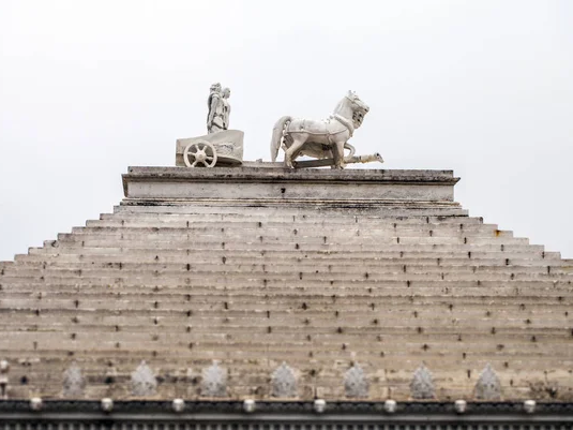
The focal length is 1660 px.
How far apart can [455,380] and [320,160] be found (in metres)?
12.3

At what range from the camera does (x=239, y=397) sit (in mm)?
33627

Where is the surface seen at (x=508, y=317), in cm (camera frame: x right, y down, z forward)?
(500, 232, 3743)

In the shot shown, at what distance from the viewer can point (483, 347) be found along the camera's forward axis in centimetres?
3615

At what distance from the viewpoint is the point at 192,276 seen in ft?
127

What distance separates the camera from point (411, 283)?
3852 centimetres

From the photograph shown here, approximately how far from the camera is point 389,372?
114ft

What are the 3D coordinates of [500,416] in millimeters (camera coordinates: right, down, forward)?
(4220, 3966, 32709)

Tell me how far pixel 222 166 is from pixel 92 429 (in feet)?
45.6

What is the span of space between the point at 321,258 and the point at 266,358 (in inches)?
199

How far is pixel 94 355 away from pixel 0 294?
12.0 ft

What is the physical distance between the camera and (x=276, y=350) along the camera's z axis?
35594mm

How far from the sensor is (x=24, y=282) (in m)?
38.5

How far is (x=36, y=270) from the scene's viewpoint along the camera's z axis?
39.0m

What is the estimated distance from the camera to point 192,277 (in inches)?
1526

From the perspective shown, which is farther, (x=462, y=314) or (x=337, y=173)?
(x=337, y=173)

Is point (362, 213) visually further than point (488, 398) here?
Yes

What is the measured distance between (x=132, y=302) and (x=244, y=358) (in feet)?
11.6

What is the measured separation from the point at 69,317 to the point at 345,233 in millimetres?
7979

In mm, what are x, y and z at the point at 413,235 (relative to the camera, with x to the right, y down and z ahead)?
(3182, 508, 41462)

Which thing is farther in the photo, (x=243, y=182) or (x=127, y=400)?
(x=243, y=182)
